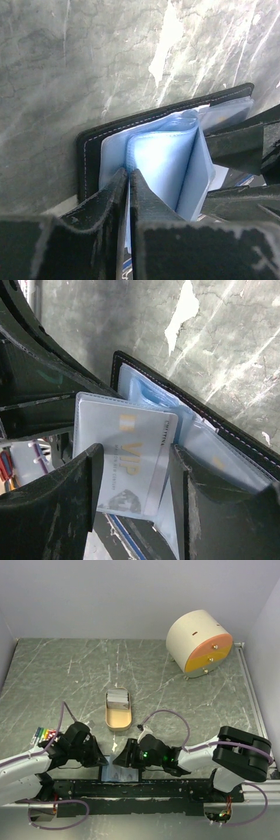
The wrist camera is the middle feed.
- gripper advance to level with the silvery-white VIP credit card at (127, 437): 0.7 centimeters
